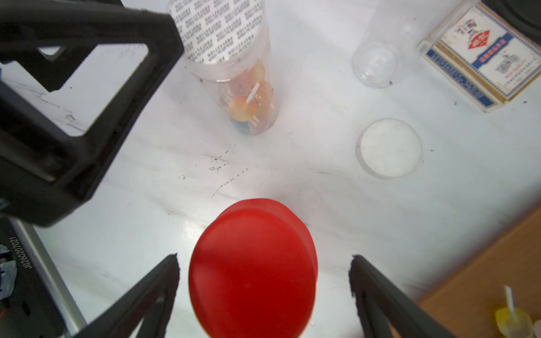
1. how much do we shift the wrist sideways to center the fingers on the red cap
0.006 metres left
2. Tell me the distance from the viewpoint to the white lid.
Around 0.182 metres
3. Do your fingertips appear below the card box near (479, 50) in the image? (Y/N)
Y
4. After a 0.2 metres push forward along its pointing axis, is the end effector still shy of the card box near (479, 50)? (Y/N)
N
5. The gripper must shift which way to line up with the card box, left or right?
Right
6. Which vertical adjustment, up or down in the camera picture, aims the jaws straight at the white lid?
Up
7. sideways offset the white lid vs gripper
0.120 metres right
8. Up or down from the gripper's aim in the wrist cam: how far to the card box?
0.096 metres up
